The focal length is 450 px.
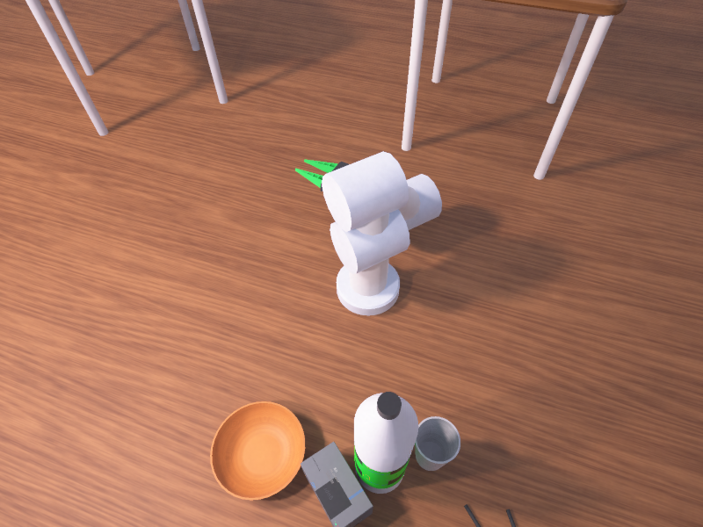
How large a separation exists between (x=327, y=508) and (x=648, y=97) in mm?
1569

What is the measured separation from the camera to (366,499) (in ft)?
2.319

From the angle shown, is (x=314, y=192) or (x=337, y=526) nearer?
(x=337, y=526)

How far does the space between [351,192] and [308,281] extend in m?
0.353

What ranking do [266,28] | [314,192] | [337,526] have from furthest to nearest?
[266,28]
[314,192]
[337,526]

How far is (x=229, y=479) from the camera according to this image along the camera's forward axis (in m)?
0.773

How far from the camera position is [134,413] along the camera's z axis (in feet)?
2.836

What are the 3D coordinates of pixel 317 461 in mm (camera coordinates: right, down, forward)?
(-56, 325, 741)

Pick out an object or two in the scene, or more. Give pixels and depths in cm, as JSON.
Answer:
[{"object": "bottle", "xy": [383, 441], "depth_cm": 57.8}, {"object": "box", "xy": [337, 487], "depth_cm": 71.7}, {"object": "bowl", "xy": [257, 451], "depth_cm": 81.6}, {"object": "cup", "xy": [436, 443], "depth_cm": 81.8}]

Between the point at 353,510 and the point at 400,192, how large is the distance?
51.8 centimetres

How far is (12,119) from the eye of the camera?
1444mm

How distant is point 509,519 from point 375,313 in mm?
444

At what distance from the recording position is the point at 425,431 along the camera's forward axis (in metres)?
0.787

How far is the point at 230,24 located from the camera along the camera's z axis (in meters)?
1.816

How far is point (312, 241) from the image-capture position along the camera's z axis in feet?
3.674

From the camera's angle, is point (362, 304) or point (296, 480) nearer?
point (296, 480)

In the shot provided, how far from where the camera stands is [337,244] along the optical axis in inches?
34.95

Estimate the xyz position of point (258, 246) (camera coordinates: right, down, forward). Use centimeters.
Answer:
(-22.8, -4.2, 111.2)
